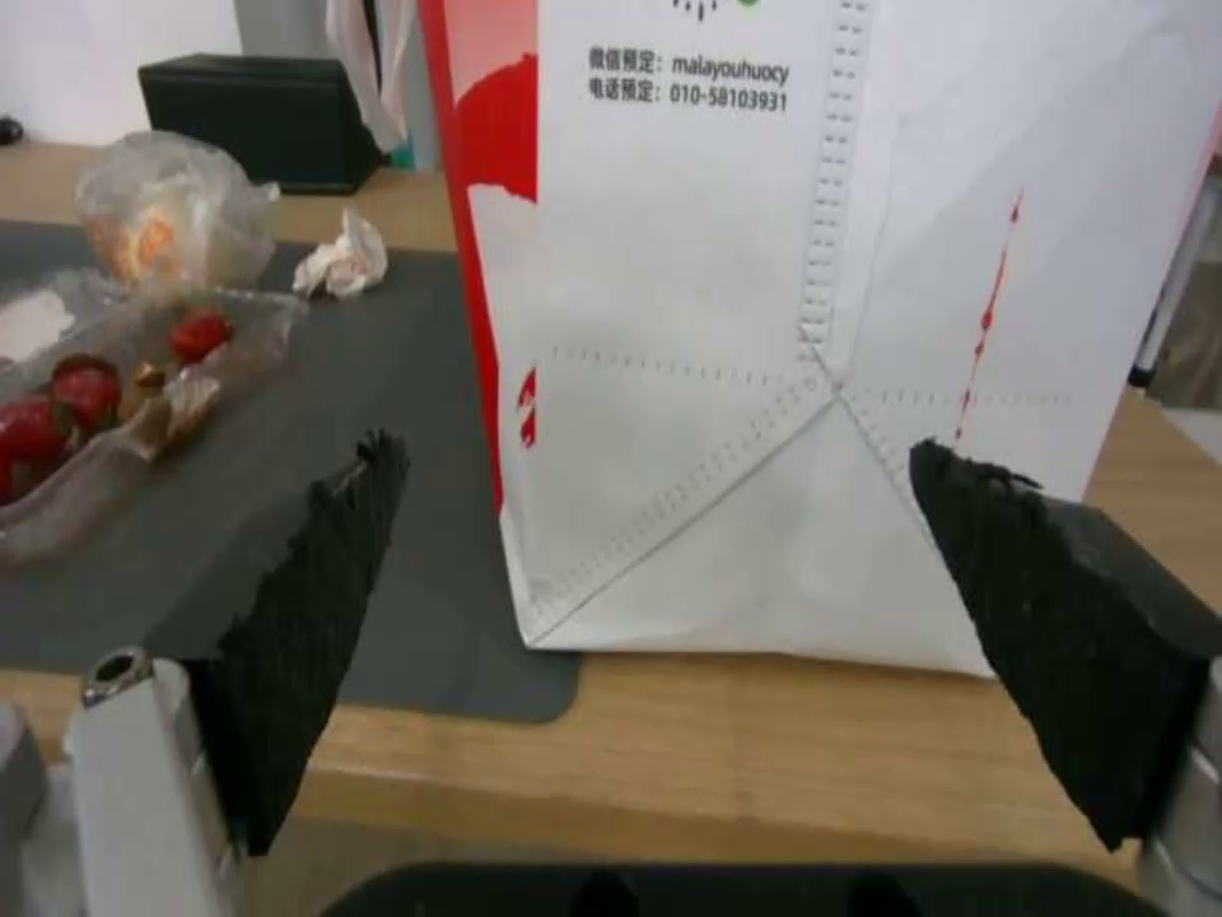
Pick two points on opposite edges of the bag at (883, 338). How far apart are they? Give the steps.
Actual size: about 22.0 cm
Edge pixels: (479, 338), (1142, 338)
Apparent size = 1142 - 479 = 663 px
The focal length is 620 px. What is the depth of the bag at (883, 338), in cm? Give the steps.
Distance = focal length * actual size / apparent size = 620 * 22.0 / 663 = 20.6 cm
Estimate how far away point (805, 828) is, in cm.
21.3
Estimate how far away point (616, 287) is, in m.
0.199
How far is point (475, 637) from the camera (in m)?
0.265
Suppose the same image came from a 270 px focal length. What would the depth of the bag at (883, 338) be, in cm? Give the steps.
Distance = focal length * actual size / apparent size = 270 * 22.0 / 663 = 9.0 cm
